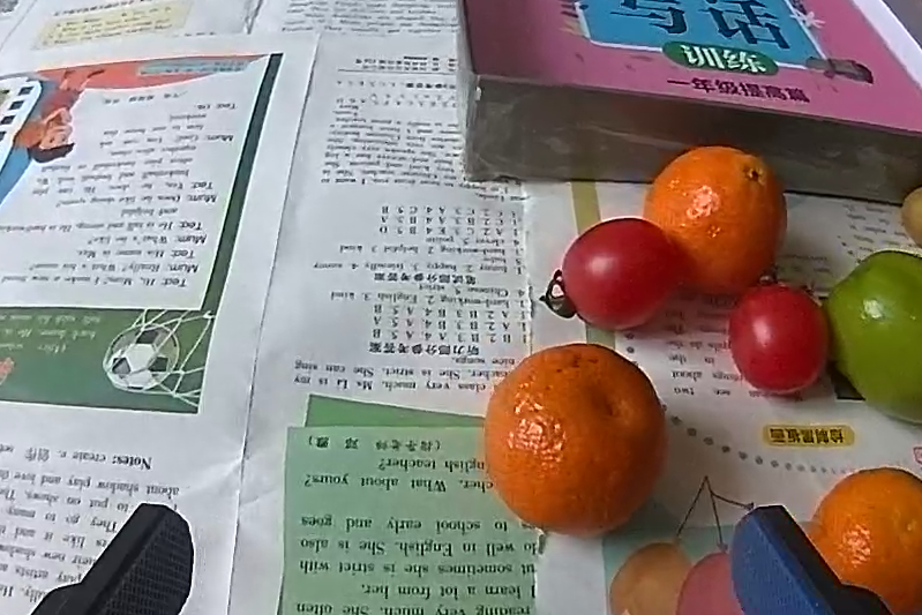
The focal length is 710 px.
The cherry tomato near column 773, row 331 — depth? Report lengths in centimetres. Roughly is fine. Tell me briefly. Around 17 cm.
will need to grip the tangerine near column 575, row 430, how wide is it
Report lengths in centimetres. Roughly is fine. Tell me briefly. 4 cm
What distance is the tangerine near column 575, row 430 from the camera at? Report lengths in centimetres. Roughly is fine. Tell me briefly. Roughly 14 cm.
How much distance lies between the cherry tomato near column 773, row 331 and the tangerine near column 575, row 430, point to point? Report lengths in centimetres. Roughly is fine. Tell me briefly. Close to 7 cm.
